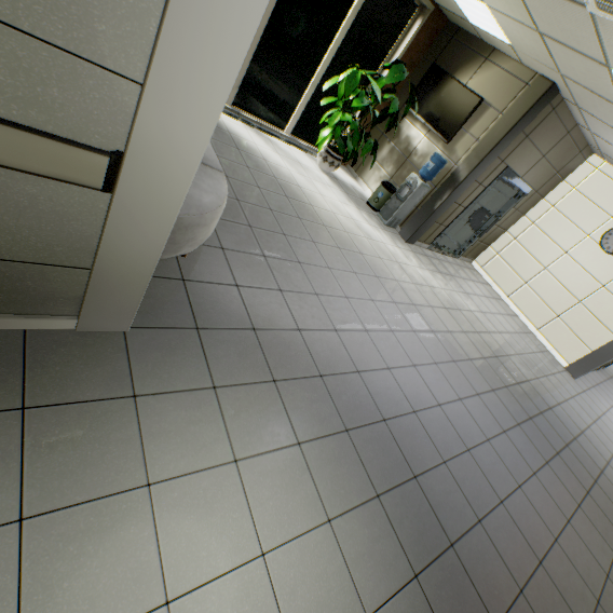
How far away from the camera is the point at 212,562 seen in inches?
66.6

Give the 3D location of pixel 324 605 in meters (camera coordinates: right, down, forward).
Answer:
(0.10, 1.60, 1.84)

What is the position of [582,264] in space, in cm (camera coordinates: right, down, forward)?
(591, -89, 734)

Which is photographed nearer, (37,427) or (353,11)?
(37,427)

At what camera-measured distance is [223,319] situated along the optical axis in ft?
9.21

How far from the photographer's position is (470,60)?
246 inches

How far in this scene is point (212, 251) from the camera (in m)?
3.31

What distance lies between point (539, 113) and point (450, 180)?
1610 mm

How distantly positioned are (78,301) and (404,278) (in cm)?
470

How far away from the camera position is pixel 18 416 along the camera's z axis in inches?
65.3

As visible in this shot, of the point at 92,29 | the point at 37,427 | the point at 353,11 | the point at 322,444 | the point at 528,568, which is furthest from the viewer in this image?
the point at 353,11

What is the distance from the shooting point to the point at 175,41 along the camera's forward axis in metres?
1.19

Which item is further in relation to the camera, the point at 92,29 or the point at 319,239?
the point at 319,239

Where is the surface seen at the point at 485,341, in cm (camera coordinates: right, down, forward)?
(303, 60, 582)

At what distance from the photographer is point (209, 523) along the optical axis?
5.90 ft

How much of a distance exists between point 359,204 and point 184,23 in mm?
6146

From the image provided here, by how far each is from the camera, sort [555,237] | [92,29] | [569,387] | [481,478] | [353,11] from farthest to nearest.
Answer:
[555,237] → [569,387] → [353,11] → [481,478] → [92,29]

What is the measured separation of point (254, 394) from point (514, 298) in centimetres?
796

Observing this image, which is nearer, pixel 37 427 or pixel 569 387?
pixel 37 427

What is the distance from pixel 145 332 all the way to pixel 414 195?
228 inches

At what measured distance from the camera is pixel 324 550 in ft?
6.65

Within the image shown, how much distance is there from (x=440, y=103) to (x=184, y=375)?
6.91 metres

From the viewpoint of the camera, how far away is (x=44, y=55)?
1116mm
